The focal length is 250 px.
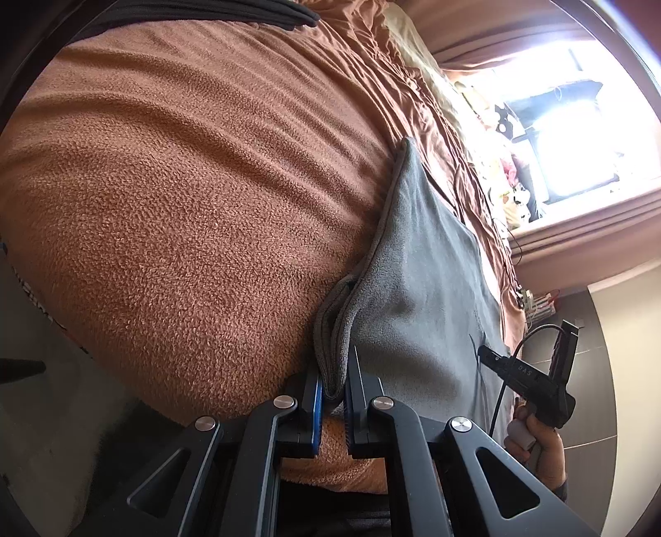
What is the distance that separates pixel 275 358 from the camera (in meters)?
0.101

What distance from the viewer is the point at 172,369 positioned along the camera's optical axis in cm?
7.2

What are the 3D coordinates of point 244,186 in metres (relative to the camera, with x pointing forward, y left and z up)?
(0.109, 0.041, 0.048)

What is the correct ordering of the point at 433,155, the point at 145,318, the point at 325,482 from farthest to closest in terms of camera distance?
the point at 433,155 → the point at 325,482 → the point at 145,318

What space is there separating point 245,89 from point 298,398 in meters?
0.171

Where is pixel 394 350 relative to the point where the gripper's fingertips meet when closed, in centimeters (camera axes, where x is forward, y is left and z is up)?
(1.2, -3.7, -0.3)

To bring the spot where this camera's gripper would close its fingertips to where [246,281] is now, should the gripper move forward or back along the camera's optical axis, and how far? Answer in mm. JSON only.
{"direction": "back", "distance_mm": 30}

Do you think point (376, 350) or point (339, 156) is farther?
point (339, 156)

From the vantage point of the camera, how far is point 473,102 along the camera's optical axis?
109.6 centimetres

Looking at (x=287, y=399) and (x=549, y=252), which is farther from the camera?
(x=549, y=252)

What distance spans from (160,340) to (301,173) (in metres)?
0.116

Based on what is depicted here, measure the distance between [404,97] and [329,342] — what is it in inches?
24.78

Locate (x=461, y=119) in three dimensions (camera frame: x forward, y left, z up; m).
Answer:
(0.807, -0.554, 0.715)

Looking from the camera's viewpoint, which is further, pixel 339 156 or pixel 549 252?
pixel 549 252

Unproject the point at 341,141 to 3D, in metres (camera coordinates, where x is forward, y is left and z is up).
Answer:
(0.177, -0.007, 0.115)

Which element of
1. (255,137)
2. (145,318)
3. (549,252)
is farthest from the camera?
(549,252)

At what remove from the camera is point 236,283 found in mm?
96

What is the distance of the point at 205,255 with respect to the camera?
89mm

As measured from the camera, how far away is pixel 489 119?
1146 mm

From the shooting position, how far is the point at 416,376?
15.6 centimetres

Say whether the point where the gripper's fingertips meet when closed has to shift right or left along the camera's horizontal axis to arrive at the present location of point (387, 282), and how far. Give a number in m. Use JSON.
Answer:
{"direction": "right", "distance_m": 0.033}

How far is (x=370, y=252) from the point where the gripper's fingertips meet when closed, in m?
0.064

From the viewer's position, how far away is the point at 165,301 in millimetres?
74

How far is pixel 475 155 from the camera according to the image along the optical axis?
0.922 meters

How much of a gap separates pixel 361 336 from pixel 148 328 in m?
0.097

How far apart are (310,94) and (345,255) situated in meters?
0.143
